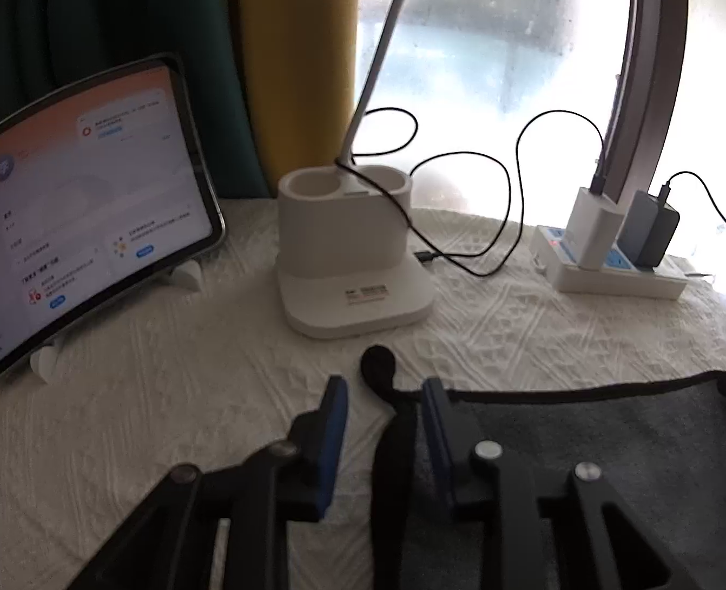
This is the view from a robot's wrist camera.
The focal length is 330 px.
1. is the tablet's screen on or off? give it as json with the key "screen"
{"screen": "on"}
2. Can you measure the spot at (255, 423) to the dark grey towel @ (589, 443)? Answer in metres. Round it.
About 0.18 metres
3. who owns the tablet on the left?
i can't tell who owns the tablet from the photo.
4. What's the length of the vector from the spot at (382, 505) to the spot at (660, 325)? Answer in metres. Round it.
About 0.29 metres
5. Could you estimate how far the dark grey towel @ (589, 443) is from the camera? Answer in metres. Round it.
About 0.14 metres
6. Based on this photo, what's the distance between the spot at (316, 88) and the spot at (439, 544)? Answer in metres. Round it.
About 0.31 metres
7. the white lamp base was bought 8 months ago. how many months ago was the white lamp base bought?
it was bought 8 months ago.
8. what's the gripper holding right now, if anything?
nothing, it's empty
